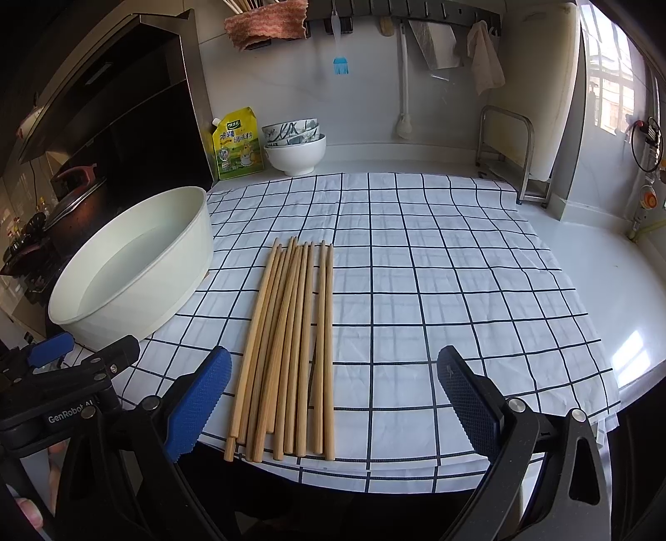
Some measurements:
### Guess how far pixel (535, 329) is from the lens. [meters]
Estimated at 0.191 m.

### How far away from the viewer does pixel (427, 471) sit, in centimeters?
13.0 cm, roughly.

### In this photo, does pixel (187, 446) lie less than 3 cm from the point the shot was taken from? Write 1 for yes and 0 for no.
0

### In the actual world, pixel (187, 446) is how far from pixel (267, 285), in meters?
The distance is about 0.207 m.

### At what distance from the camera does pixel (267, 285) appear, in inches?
10.3 in.

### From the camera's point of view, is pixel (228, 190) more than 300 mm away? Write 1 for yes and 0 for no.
1

